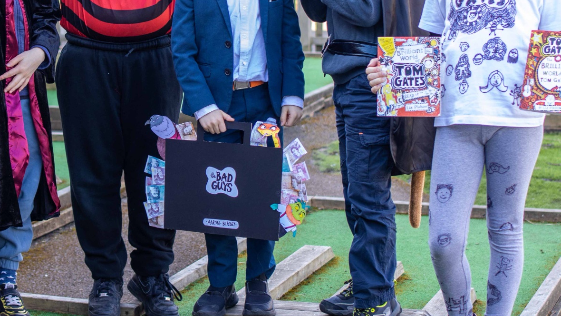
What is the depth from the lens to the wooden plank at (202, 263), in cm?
434.0
